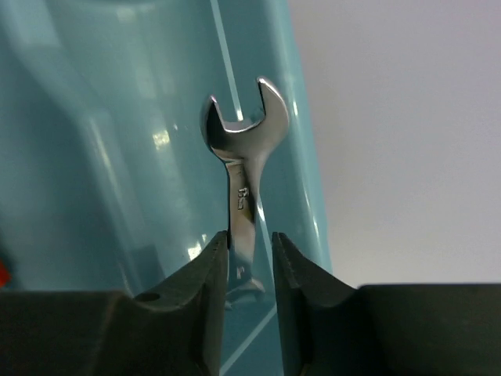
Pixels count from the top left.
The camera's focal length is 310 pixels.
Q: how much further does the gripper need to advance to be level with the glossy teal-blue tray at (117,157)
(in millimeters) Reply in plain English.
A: 11 millimeters in the pointing direction.
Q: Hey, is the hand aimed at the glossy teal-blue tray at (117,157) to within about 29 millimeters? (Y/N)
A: N.
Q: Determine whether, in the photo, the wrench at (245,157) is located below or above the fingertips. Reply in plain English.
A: The wrench at (245,157) appears above the fingertips in the photo.
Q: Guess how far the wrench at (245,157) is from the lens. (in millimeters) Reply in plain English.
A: I'd say 116 millimeters.
